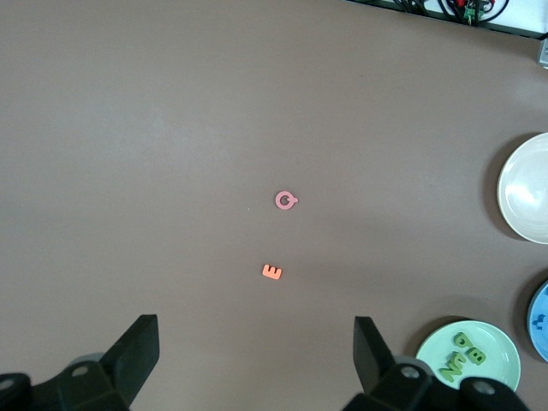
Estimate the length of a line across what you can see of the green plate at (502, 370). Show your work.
Real size ~ 18.4 cm
Opposite edges: (418, 351), (519, 357)
Apparent size = sqrt((519 - 418)**2 + (357 - 351)**2) = 101 px
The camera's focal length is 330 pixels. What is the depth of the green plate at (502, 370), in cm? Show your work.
Depth = focal length * real size / apparent size = 330 * 18.4 / 101 = 60.1 cm
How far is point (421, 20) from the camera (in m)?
0.567
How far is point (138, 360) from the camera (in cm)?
12.9
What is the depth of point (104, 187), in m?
0.590
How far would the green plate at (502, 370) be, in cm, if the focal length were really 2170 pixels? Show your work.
Depth = focal length * real size / apparent size = 2170 * 18.4 / 101 = 395.3 cm
